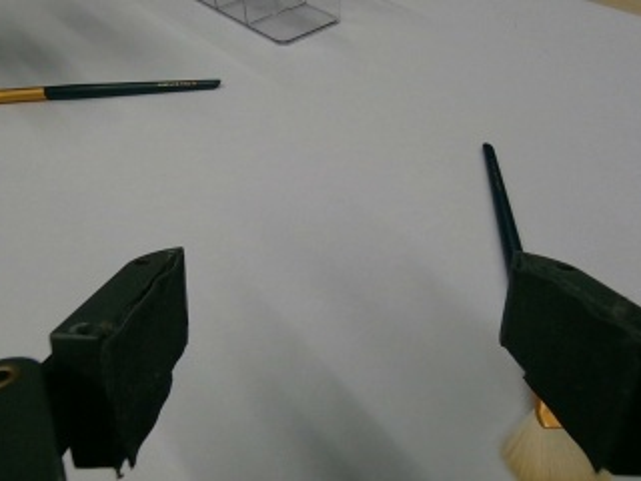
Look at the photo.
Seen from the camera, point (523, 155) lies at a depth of 22.9cm.
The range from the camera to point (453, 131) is 24.3cm.
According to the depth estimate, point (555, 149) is 23.2cm from the camera.
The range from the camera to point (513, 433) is 14.3cm.
